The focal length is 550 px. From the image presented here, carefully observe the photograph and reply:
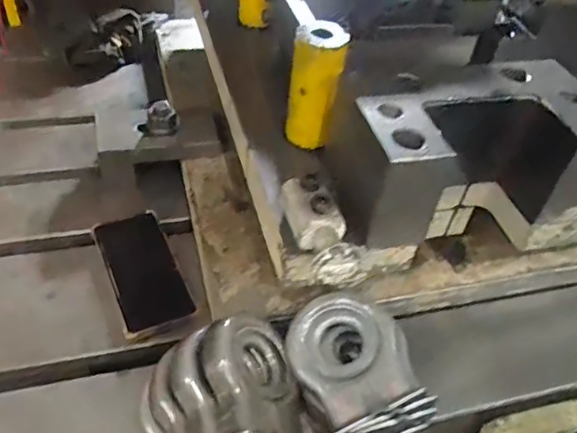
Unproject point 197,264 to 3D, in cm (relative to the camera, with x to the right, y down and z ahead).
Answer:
(-10.2, 5.4, 62.5)

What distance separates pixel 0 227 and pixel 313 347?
1.276ft

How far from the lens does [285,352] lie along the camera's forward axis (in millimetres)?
519

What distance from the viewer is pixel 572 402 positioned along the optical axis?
1.896ft

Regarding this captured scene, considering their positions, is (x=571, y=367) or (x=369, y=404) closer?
(x=369, y=404)

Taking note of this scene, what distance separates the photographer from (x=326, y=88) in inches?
21.21

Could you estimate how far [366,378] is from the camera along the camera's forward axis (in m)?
0.475

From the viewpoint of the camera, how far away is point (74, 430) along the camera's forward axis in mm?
497

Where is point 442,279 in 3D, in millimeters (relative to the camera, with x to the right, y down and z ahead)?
(169, 69, 608)

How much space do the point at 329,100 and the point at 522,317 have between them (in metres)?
0.319

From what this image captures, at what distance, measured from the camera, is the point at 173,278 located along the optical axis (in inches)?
23.88

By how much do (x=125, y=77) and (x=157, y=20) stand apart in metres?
0.139

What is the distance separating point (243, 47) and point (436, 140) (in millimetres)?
351

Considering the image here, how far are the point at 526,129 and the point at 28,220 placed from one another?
55.3cm

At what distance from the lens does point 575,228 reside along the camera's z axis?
1.888 ft

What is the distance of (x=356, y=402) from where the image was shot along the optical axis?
46.2cm

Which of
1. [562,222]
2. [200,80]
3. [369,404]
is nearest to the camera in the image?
[369,404]

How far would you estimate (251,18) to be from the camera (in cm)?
75.1

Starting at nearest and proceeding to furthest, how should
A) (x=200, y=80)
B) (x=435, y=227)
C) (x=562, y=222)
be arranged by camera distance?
(x=562, y=222) < (x=435, y=227) < (x=200, y=80)

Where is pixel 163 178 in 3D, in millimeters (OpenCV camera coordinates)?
(-159, -49, 703)

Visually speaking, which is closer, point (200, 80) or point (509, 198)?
point (509, 198)

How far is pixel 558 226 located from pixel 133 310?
1.472 feet

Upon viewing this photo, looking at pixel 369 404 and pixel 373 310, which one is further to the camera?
pixel 373 310
